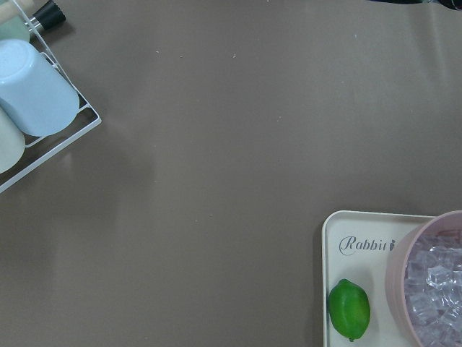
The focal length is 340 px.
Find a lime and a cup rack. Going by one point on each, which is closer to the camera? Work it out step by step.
Lime: pixel (350, 310), depth ~ 41.6 cm
Cup rack: pixel (88, 127), depth ~ 46.8 cm
Comparison: 41.6 < 46.8
Closer to the camera: lime
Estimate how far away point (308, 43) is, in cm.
55.6
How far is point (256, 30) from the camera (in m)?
0.55
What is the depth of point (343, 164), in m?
0.52
